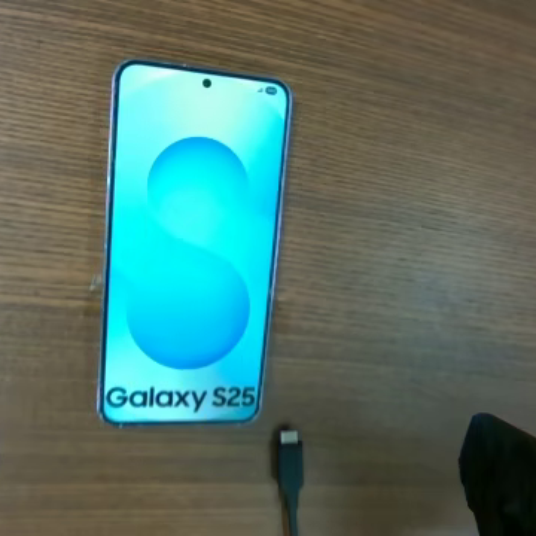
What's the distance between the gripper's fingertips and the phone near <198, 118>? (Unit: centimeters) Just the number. 13
